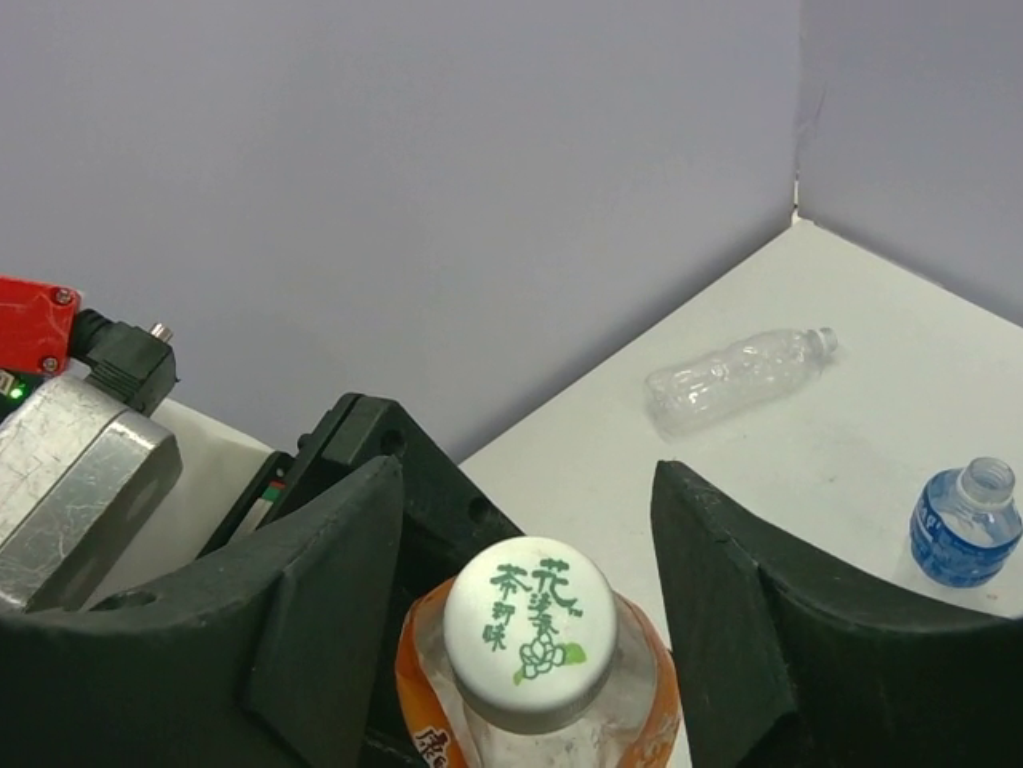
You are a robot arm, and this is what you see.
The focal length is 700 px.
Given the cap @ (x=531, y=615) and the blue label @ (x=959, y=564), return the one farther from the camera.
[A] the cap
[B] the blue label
B

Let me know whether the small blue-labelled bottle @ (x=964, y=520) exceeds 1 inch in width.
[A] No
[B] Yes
B

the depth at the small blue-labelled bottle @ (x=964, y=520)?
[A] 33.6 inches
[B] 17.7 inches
B

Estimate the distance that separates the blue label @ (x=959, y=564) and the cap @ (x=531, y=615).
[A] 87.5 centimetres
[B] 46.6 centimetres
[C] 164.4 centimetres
B

